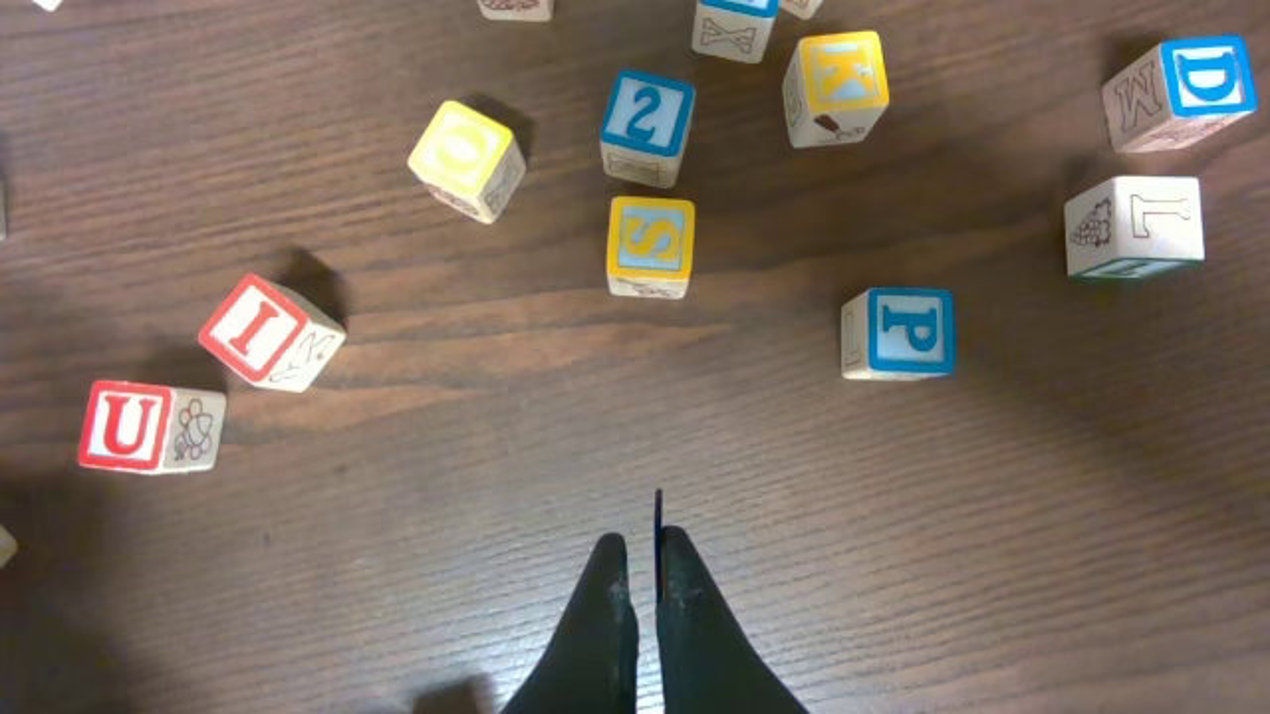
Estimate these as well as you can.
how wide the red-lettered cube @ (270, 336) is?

about 4 centimeters

